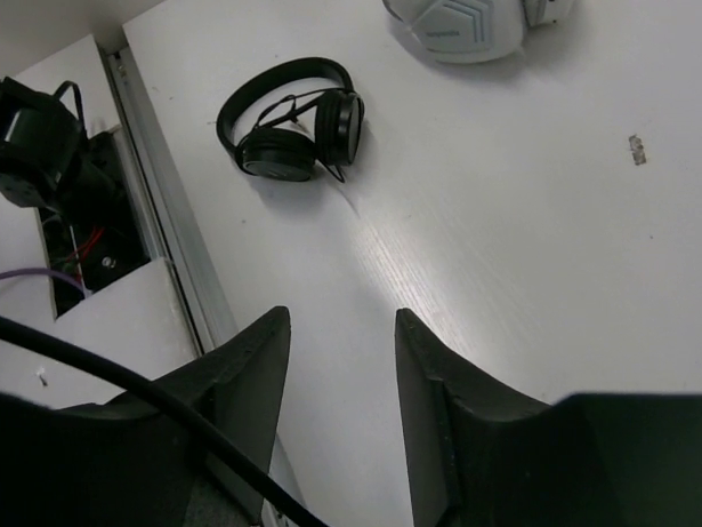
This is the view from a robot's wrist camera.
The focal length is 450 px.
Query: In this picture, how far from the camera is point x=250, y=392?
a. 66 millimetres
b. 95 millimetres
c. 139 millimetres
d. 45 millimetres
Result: b. 95 millimetres
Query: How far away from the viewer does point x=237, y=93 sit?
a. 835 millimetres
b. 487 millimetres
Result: b. 487 millimetres
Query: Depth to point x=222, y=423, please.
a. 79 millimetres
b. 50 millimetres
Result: a. 79 millimetres
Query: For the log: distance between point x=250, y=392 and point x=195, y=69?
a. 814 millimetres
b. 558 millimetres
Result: b. 558 millimetres
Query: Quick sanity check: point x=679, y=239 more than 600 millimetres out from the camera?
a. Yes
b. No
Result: b. No
